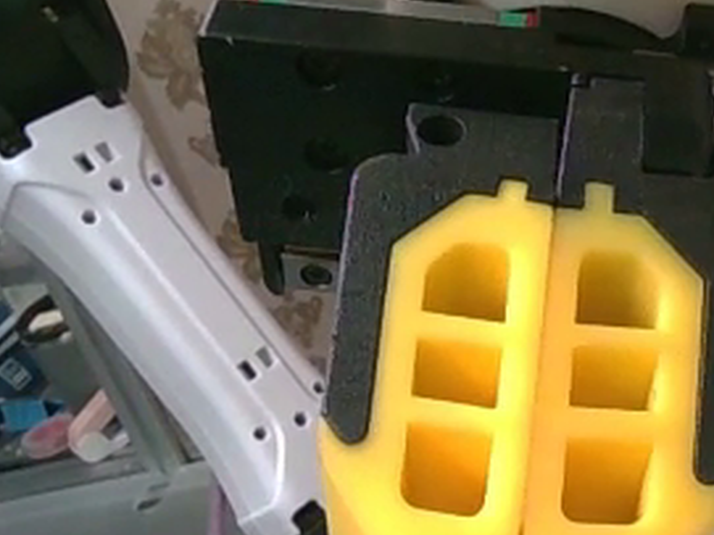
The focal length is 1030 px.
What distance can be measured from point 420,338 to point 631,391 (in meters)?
0.027

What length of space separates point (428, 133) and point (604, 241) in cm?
3.2

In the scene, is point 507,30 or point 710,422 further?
point 507,30

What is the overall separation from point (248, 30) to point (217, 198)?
0.608 m

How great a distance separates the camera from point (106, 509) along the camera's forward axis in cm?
81.1

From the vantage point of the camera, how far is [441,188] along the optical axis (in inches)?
5.28

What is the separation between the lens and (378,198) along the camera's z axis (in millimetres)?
134

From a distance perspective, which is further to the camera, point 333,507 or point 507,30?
point 507,30

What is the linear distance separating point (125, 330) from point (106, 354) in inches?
14.47

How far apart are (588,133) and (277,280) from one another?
73mm

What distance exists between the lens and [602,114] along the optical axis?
137 millimetres

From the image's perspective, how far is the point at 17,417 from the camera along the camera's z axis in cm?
100.2

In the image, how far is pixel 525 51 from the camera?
14.7cm

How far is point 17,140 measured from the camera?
0.433 metres

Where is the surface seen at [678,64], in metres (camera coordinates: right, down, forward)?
(0.045, -0.029, 0.145)

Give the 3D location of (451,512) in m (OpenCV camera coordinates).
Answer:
(0.012, 0.031, 0.126)

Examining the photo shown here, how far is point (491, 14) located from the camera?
165 mm

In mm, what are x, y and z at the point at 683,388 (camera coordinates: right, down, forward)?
(39, 14, 119)

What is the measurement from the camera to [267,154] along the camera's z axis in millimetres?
162

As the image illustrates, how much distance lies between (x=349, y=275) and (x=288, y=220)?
1.78 inches

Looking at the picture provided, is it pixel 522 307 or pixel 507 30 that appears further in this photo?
pixel 507 30
